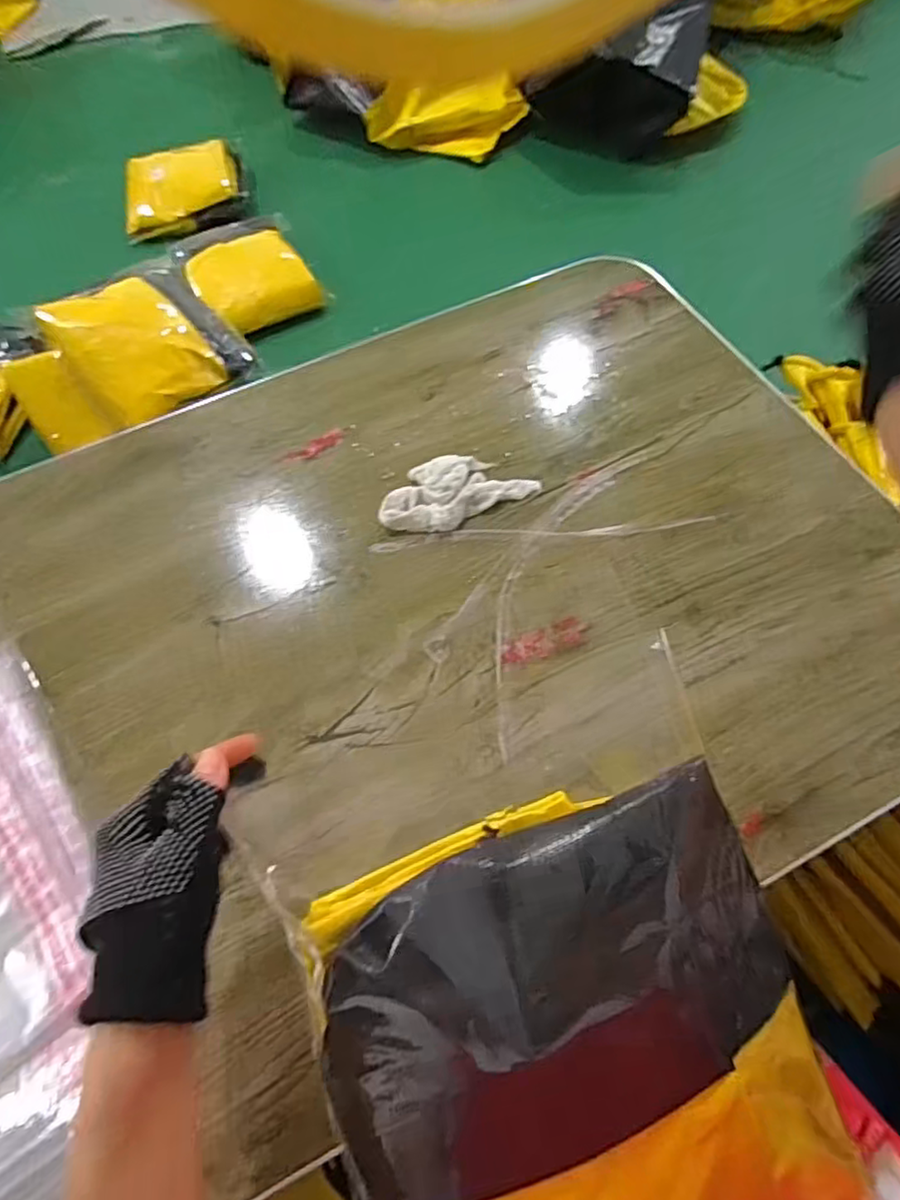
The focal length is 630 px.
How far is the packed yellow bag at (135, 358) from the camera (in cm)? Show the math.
Endpoints: (35, 310), (232, 379)
Physical size ≈ 35.8 cm
Apparent size = sqrt((232 - 35)^2 + (379 - 310)^2) = 209 px
Depth = focal length * physical size / apparent size = 630 * 35.8 / 209 = 107.9 cm
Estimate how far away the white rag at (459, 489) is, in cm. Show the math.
Endpoints: (378, 520), (542, 485)
Physical size ≈ 14.7 cm
Apparent size = sqrt((542 - 378)^2 + (520 - 485)^2) = 168 px
Depth = focal length * physical size / apparent size = 630 * 14.7 / 168 = 55.1 cm
